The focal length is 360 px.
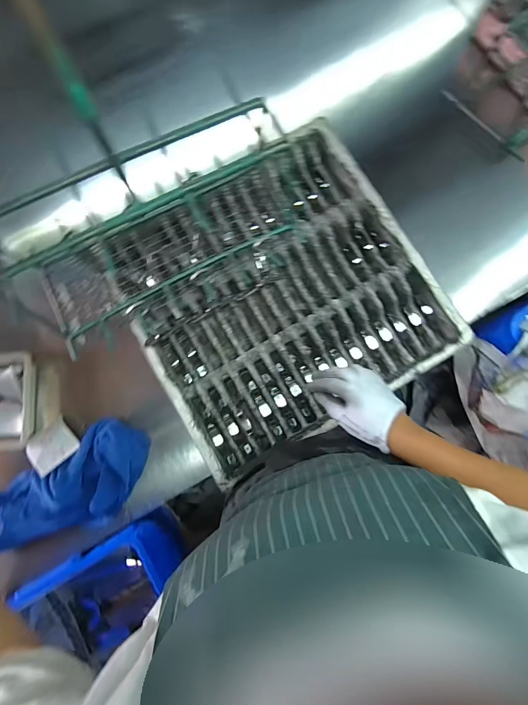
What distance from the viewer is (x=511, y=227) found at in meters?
1.032

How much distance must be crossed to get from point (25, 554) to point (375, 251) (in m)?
0.903

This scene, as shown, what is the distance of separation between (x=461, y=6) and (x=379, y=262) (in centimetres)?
78.0

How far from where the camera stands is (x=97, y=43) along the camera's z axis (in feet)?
2.765

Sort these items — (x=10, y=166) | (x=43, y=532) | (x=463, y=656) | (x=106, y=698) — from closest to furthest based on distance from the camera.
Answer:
(x=463, y=656)
(x=106, y=698)
(x=43, y=532)
(x=10, y=166)

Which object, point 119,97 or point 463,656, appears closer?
point 463,656

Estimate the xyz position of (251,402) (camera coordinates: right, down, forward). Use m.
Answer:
(-0.023, 0.095, 0.677)

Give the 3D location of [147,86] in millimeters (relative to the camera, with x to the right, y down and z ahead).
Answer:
(-306, -693, 936)

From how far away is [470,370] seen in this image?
73.6cm

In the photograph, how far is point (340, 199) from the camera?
2.409 feet

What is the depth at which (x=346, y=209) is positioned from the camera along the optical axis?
0.724 metres

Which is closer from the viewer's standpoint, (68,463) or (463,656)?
(463,656)

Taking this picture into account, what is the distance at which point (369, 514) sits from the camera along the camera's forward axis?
25.8 cm

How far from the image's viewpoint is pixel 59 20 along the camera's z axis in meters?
0.827

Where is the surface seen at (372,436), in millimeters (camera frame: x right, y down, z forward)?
(133, 103, 440)

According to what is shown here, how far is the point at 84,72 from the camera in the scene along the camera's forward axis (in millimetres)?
847

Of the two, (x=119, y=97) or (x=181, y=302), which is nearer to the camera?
(x=181, y=302)

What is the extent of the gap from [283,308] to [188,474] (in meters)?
0.380

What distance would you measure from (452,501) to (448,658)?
4.17 inches

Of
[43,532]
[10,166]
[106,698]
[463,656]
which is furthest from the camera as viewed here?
[10,166]

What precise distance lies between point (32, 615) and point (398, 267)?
963 mm

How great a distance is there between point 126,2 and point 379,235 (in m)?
0.867

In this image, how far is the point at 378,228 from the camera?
2.370 ft
